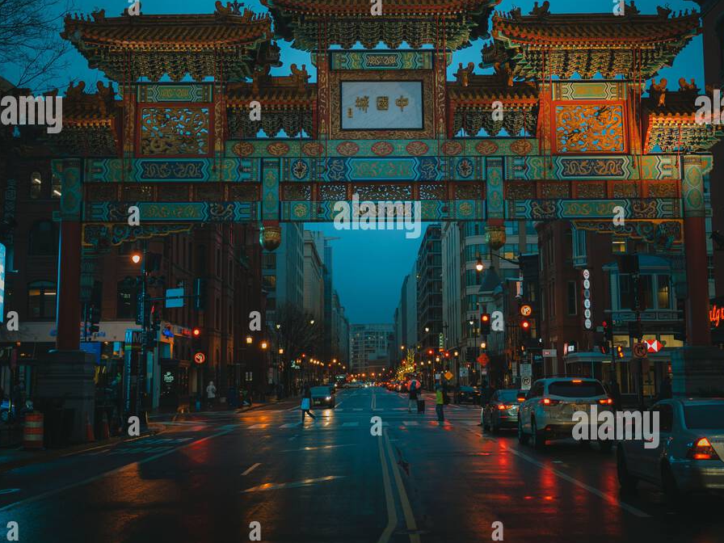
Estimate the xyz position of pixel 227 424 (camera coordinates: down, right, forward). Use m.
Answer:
(6.86, -6.03, 41.77)

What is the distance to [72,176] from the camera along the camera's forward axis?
26988 millimetres

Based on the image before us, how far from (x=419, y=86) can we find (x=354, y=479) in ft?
41.5

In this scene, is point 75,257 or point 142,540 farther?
point 75,257

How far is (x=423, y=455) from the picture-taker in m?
24.1

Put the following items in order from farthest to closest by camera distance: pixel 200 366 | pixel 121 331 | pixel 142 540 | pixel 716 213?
pixel 200 366, pixel 121 331, pixel 716 213, pixel 142 540

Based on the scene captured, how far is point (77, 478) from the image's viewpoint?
19.4 meters

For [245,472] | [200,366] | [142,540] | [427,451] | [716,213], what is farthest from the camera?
[200,366]

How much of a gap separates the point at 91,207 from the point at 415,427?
16883mm

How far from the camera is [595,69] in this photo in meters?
27.2

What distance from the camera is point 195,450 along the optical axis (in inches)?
1055

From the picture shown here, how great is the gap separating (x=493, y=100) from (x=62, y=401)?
15.5 m

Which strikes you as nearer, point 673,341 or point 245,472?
point 245,472

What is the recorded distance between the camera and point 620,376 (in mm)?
66973

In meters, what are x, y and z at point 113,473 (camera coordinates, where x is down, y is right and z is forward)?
(4.39, -5.41, 20.35)

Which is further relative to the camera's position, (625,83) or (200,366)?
(200,366)

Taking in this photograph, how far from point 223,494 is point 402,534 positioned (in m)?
5.26

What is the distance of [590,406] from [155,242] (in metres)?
38.9

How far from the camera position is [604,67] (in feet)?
89.0

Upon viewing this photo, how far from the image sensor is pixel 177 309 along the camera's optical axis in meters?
63.5

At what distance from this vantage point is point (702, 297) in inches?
1061

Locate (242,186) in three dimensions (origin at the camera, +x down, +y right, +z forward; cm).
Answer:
(-247, -347, 2679)

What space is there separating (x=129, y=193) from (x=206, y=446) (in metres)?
7.97
